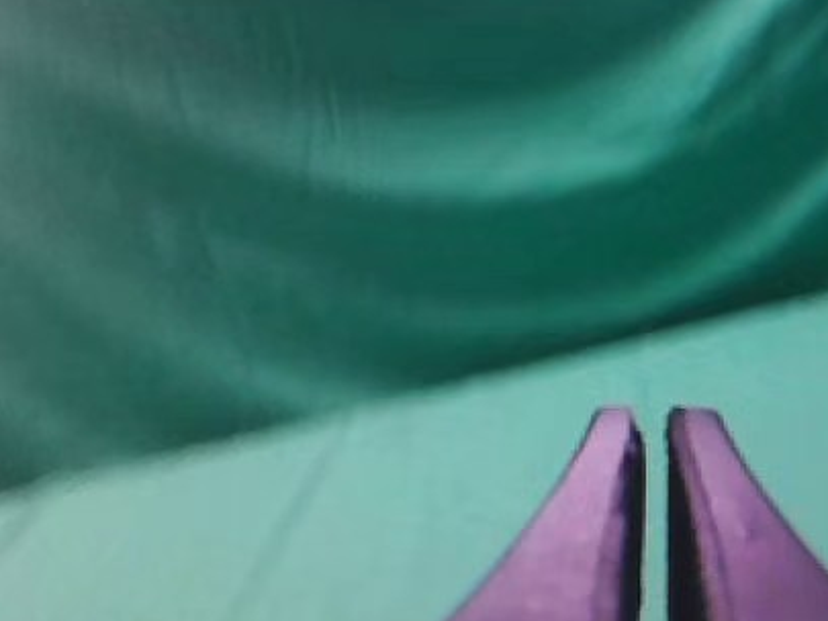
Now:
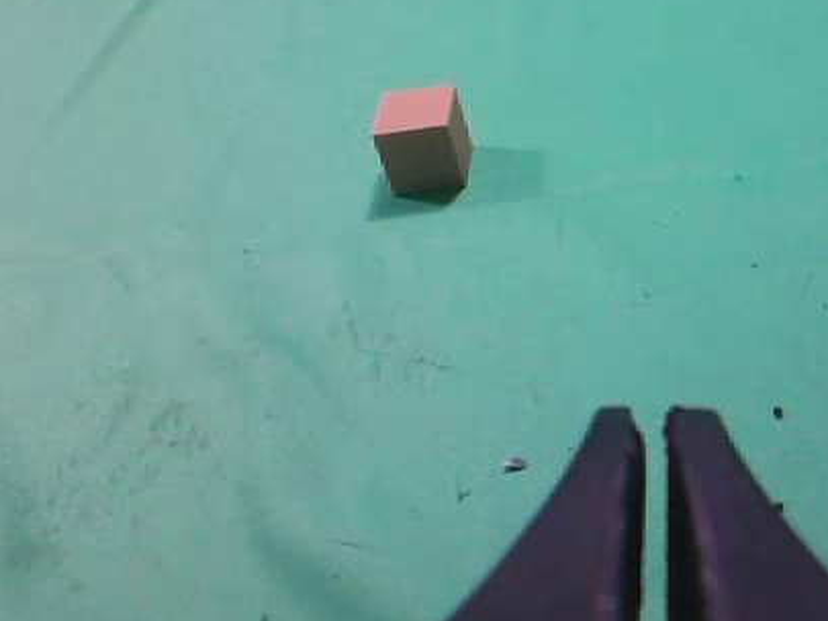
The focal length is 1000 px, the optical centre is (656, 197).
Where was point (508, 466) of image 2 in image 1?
out of view
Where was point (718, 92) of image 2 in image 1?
[827, 554]
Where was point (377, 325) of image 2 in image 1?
out of view
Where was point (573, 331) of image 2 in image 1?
out of view
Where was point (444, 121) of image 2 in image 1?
hidden
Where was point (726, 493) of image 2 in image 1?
on the gripper
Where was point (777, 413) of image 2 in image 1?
out of view
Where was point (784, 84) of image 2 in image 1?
out of view
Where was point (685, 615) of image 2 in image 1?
on the gripper
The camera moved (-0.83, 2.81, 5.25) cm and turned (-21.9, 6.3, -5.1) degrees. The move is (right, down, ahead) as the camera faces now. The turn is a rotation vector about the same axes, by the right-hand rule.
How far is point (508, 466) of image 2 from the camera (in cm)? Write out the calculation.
Match in image 1: out of view, so can't triangulate
Estimated depth ≈ 28.9 cm
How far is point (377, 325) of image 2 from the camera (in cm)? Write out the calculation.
Match in image 1: out of view, so can't triangulate
Estimated depth ≈ 34.5 cm
